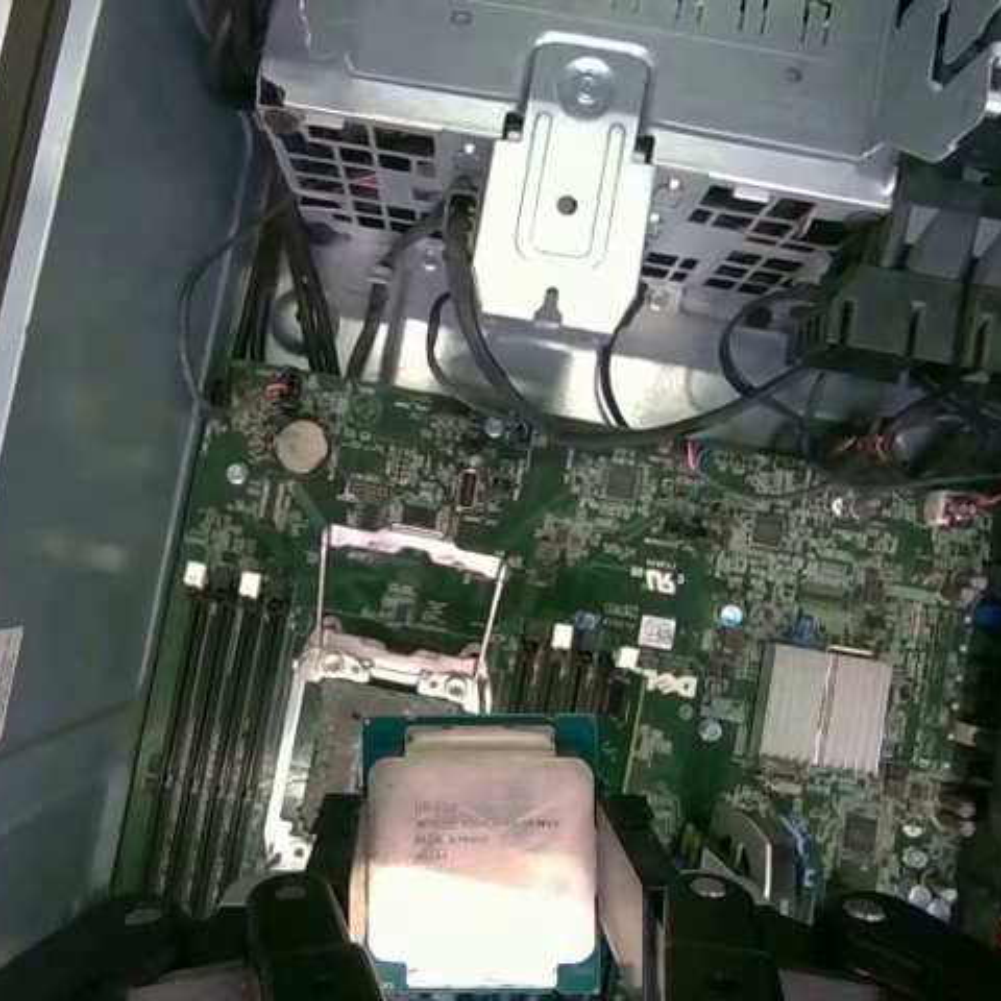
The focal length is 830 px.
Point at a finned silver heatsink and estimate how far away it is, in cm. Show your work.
Position in the image: (824, 699)
Endpoints: (758, 698), (886, 717)
Size in the image = √((886 − 758)² + (717 − 698)²) = 129 px
Physical size ≈ 4.8 cm
Distance = focal length × physical size ÷ size in the image = 830 × 4.8 ÷ 129 = 30.9 cm
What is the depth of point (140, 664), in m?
0.30
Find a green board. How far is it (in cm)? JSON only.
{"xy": [624, 547], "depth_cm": 31.5}
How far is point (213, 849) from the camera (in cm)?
30.8
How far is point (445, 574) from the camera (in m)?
0.32
